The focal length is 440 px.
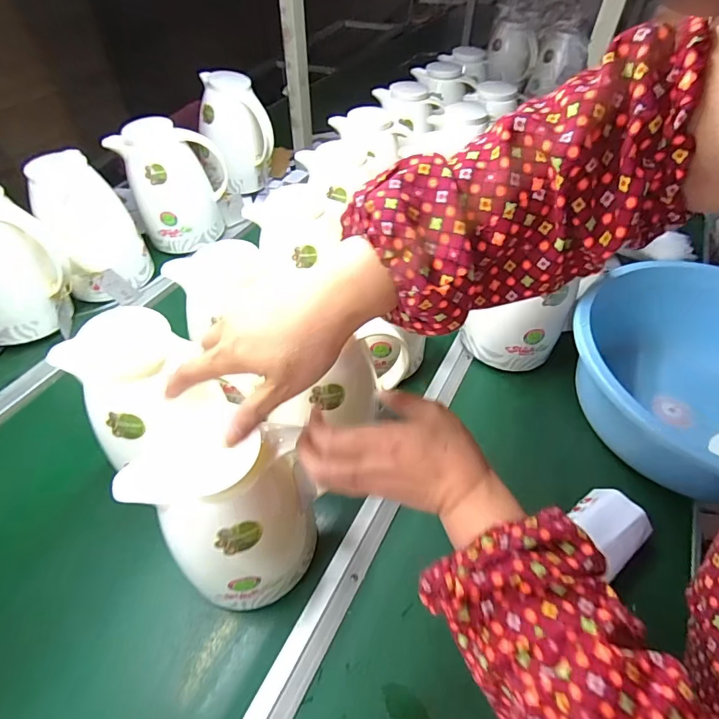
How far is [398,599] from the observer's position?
1.541ft

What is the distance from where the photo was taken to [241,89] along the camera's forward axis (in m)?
0.918

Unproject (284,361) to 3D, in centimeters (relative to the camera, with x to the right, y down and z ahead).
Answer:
(-4.9, 0.2, 28.7)

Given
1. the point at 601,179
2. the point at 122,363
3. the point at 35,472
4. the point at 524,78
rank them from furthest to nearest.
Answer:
the point at 524,78 > the point at 35,472 > the point at 122,363 > the point at 601,179

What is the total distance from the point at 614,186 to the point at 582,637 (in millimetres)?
258

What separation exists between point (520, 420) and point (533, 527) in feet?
1.215

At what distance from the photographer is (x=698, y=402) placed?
723 millimetres

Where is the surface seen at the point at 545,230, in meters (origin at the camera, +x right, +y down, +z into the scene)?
(0.117, -0.081, 0.273)

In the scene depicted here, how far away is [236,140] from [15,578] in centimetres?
86.3

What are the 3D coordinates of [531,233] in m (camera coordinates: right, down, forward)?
(0.108, -0.079, 0.273)

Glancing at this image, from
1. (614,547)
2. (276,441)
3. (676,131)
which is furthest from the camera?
(614,547)

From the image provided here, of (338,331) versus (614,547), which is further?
(614,547)

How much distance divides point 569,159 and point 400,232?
0.098m

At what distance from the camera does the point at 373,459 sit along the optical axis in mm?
324

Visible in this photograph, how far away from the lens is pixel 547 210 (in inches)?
10.39

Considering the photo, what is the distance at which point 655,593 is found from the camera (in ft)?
1.541

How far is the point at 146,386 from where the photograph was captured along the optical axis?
1.401 feet

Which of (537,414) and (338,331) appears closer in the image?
(338,331)

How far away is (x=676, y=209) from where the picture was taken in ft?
0.879

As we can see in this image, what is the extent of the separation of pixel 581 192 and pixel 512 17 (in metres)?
1.837

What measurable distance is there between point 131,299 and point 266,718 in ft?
2.126

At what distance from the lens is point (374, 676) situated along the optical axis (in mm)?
422

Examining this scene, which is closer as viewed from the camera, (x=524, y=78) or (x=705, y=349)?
(x=705, y=349)
